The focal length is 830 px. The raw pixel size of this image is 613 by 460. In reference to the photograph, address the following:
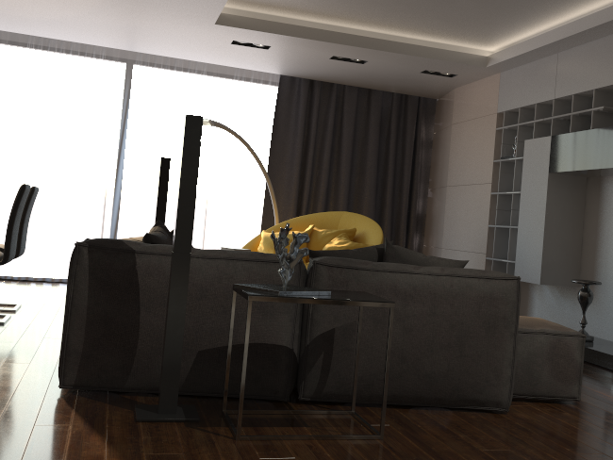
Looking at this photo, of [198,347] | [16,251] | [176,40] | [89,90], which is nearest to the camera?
[198,347]

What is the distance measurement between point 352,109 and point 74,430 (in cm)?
698

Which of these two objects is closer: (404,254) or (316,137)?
(404,254)

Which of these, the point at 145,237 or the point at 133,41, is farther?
the point at 133,41

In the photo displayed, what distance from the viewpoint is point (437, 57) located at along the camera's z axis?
25.3ft

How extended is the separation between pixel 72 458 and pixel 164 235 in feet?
6.19

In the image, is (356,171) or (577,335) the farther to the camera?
(356,171)

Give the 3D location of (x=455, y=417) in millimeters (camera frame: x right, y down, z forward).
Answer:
(706, 886, 3898)

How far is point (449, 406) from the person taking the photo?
13.2 feet

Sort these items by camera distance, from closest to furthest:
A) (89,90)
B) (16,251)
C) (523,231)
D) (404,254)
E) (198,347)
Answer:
(198,347), (404,254), (16,251), (523,231), (89,90)

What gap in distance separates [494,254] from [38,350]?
4.39 metres

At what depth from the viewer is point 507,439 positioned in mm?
3514

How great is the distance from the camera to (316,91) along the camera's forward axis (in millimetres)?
9663

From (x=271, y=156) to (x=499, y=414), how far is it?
5958 mm

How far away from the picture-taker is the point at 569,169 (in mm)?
6568

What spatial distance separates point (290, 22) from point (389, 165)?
9.57 ft

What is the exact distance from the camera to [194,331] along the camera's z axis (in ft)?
12.7

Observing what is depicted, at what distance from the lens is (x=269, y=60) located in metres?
8.67

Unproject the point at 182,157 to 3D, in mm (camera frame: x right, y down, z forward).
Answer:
(-513, -304, 3557)

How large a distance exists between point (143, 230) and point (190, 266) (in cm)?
575

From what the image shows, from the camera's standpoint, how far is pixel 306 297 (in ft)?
10.9

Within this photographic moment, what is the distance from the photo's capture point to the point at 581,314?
22.7 feet

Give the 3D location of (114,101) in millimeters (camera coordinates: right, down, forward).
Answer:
(-2079, -1415, 9380)
